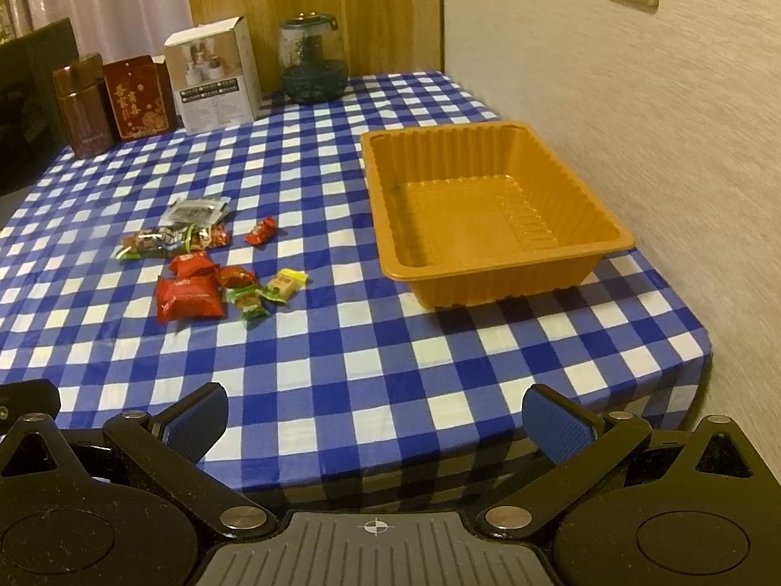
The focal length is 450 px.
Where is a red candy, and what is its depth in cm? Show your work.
Position in the image: (186, 298)
Edges: (186, 278), (190, 318)
Apparent size = √((190 − 186)² + (318 − 278)²) = 40 px
Actual size ≈ 3.7 cm
Distance = focal length × actual size ÷ apparent size = 450 × 3.7 ÷ 40 = 41.6 cm
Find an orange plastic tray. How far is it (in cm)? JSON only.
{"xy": [478, 214], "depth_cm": 49.1}
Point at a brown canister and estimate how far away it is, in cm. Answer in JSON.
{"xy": [86, 116], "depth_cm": 69.4}
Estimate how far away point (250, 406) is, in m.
0.325
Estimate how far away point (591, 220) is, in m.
0.387
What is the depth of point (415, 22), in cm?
83.2
